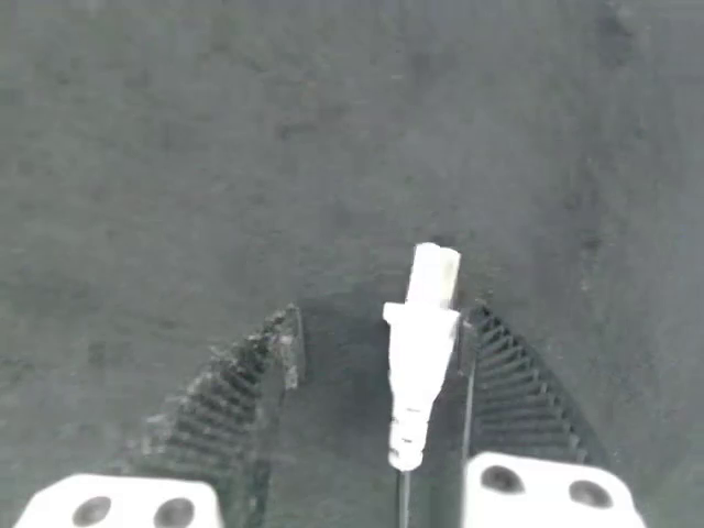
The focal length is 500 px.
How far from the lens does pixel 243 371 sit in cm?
10.2

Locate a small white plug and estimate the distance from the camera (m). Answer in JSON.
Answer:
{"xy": [425, 331], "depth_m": 0.116}

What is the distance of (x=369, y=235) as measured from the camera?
120 millimetres

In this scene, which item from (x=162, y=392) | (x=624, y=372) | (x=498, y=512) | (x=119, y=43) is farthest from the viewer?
(x=624, y=372)

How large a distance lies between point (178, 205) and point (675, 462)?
16.5cm

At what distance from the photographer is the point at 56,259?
110 millimetres

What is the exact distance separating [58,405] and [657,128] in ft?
0.52

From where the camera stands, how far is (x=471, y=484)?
75mm

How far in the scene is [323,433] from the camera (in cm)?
13.3

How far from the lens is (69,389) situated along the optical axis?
11.8cm

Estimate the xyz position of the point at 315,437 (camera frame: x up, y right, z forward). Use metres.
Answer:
(-0.048, -0.008, 0.132)

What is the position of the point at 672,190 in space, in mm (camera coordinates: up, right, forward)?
(17, 84, 129)

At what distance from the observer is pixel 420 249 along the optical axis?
0.12m

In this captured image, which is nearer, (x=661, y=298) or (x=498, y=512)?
(x=498, y=512)

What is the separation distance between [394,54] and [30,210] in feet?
0.28

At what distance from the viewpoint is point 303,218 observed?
116 mm

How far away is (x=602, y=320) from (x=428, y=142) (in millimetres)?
70

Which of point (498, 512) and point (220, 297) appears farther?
point (220, 297)
